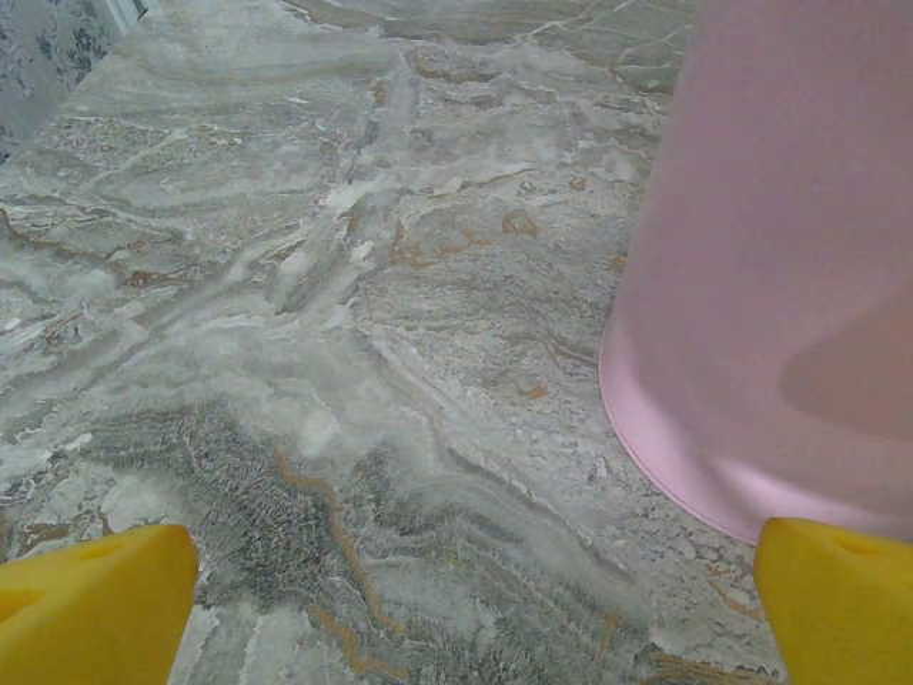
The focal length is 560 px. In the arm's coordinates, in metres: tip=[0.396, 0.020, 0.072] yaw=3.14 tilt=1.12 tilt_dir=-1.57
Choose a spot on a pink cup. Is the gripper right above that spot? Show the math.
Pink cup: at (778, 257)
Where the gripper would land: (474, 625)
Error right in the image ~ 0.050 m
Error up in the image ~ 0.035 m
Image right, in the arm's axes = (cos(yaw), sin(yaw)) = (cos(3.14), sin(3.14)) = (-1.000, 0.002)
Image up, in the arm's axes = (-sin(yaw), cos(yaw)) = (-0.002, -1.000)
Move = error right * image right + error up * image up = 0.050 * (-1.000, 0.002) + 0.035 * (-0.002, -1.000) = (-0.050, -0.035) m
Goal = tip + move = (0.396, 0.020) + (-0.050, -0.035) = (0.346, -0.015) m
Length of the move = sqrt((-0.050)**2 + (-0.035)**2) = 0.061 m
Lined up (within 0.02 m)? 0.061 >= 0.02, so no
